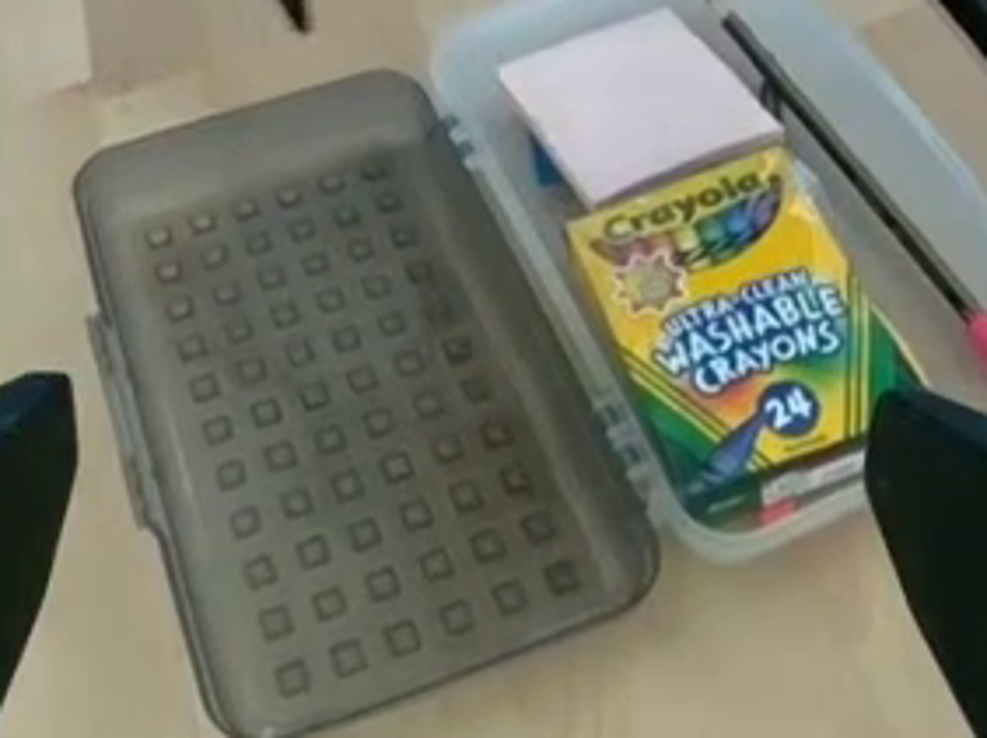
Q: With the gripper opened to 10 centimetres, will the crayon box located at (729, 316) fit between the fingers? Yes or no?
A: Yes
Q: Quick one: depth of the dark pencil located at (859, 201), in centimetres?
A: About 39.3 centimetres
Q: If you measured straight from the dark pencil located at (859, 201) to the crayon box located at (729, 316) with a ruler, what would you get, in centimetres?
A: About 10.3 centimetres
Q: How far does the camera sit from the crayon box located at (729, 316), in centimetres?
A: About 32.4 centimetres
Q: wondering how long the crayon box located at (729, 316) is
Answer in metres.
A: About 0.107 metres
